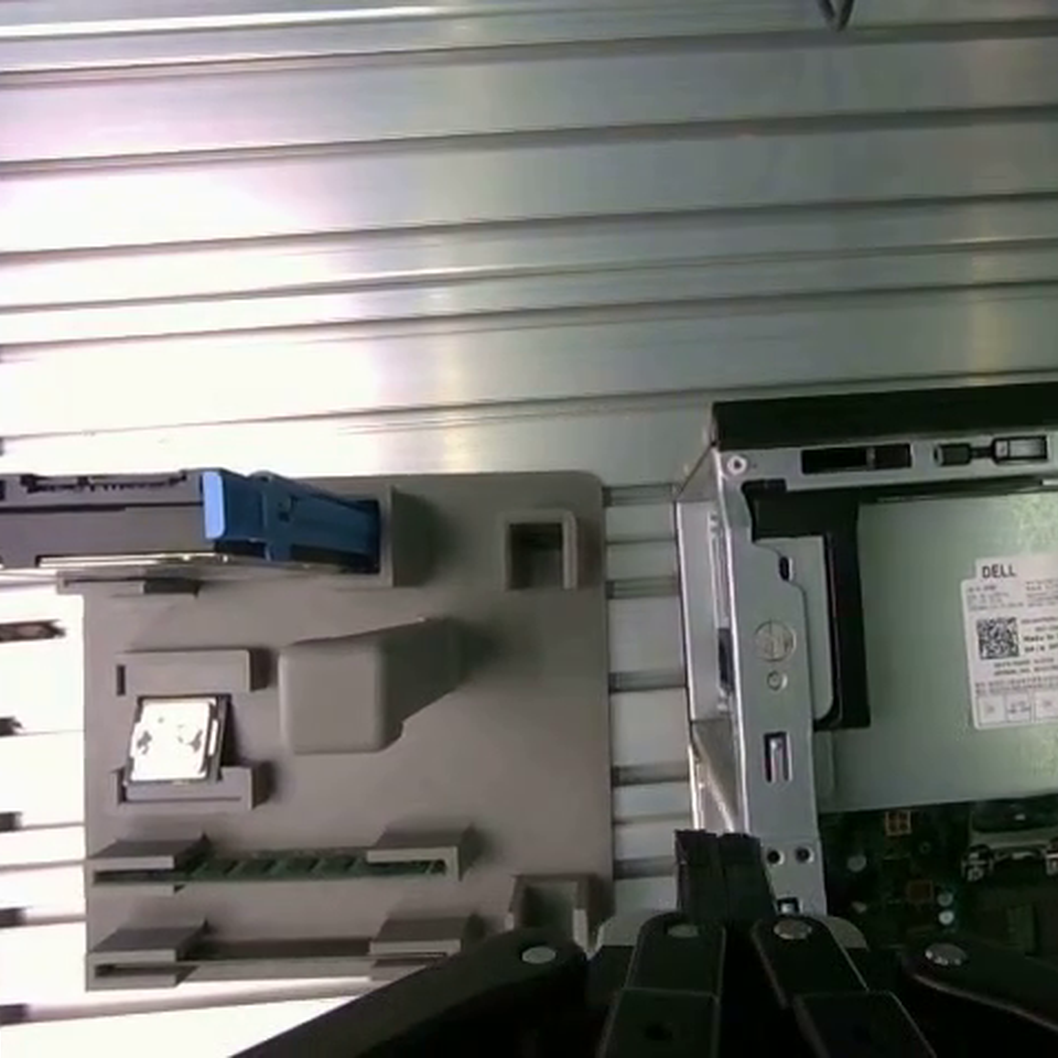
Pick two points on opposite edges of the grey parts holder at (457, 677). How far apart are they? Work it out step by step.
Actual size ~ 21.6 cm
Edge pixels: (87, 737), (607, 719)
Apparent size = sqrt((607 - 87)**2 + (737 - 719)**2) = 520 px
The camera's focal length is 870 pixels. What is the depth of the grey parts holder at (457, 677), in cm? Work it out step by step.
Depth = focal length * actual size / apparent size = 870 * 21.6 / 520 = 36.1 cm
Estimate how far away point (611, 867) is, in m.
0.367
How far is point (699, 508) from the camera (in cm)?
36.7
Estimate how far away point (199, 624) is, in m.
0.361
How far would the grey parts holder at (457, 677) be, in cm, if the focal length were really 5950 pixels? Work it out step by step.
Depth = focal length * actual size / apparent size = 5950 * 21.6 / 520 = 247.2 cm
